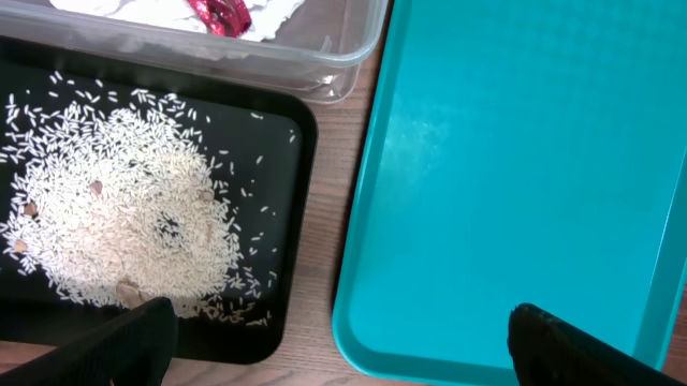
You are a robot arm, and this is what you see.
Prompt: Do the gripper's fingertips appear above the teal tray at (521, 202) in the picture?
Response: No.

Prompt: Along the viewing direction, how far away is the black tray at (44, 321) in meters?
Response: I'd estimate 0.249 metres.

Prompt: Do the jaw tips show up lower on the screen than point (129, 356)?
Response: No.

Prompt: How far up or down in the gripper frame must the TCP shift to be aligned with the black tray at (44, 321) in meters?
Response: The black tray at (44, 321) is 0.120 metres down.

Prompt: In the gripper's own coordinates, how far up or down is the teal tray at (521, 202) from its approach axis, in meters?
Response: Shift 0.064 metres down.

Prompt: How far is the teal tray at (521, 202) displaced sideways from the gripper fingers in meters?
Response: Estimate: 0.151 metres to the right.

